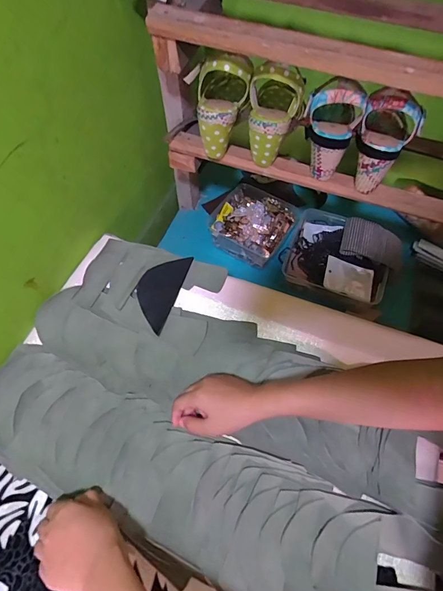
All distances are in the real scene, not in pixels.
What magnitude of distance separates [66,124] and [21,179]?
0.348 ft

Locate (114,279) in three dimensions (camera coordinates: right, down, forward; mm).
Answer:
(-174, -29, 599)

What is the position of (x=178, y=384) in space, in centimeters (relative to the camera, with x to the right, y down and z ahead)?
(-5.9, 12.4, 52.8)

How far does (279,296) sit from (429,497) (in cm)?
32.9

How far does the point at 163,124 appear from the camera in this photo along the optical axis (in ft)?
2.230

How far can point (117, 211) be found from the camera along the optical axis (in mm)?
688

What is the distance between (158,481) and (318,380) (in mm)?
231

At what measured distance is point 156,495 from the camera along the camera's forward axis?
1.484 feet

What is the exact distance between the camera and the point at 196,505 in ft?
1.476

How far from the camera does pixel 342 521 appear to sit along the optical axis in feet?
1.489

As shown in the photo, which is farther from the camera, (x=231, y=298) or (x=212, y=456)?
(x=231, y=298)

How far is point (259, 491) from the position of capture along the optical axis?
465 mm

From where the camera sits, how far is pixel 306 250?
2.474ft

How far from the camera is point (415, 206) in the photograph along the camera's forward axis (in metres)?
0.549

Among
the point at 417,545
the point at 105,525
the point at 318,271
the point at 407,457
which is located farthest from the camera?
the point at 318,271

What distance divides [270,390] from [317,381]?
0.188 ft

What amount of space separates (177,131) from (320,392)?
501 mm

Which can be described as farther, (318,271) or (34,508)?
(318,271)

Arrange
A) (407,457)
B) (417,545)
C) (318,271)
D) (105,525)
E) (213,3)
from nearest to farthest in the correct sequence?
(105,525)
(417,545)
(407,457)
(213,3)
(318,271)

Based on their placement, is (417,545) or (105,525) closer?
(105,525)

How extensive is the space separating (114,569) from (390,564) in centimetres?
32.3

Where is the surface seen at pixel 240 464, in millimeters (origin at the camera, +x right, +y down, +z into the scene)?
(26, 212, 475)

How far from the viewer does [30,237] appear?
1.642 ft
